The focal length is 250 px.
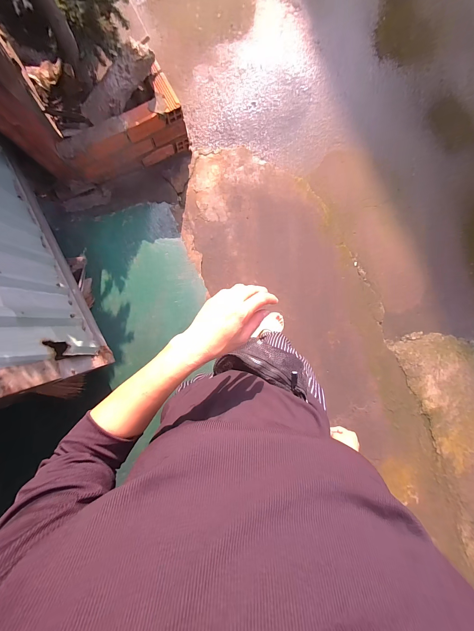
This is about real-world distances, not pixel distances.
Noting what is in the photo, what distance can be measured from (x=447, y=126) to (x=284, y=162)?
3.441 feet

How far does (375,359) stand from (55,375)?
1510mm

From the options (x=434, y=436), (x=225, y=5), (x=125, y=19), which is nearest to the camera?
(x=125, y=19)

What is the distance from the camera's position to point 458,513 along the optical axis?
151.5 centimetres

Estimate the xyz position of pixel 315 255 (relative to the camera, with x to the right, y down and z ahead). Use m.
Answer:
(0.455, -0.349, 1.463)

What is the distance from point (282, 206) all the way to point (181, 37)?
1.349 metres

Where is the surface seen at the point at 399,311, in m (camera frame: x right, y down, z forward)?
(1.037, -0.025, 1.620)

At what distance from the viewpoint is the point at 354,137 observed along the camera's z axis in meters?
1.543

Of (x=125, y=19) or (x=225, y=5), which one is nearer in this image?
(x=125, y=19)

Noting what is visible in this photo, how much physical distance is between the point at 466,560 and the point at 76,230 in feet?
9.544

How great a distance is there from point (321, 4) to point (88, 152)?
1969 mm

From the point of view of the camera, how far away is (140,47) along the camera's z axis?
1097mm

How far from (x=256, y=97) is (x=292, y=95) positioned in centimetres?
23.2

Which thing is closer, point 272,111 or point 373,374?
point 373,374

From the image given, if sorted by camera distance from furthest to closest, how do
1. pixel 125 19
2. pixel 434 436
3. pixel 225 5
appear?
pixel 225 5
pixel 434 436
pixel 125 19

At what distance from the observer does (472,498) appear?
152.4 centimetres

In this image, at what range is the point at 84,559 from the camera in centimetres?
15.2

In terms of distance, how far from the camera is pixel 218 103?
1.606 m

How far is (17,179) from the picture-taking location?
1112 mm

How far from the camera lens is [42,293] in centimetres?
89.3

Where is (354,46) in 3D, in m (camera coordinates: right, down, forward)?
(0.770, -1.773, 1.664)

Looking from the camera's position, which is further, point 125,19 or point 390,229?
point 390,229

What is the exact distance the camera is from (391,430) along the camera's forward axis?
4.837ft
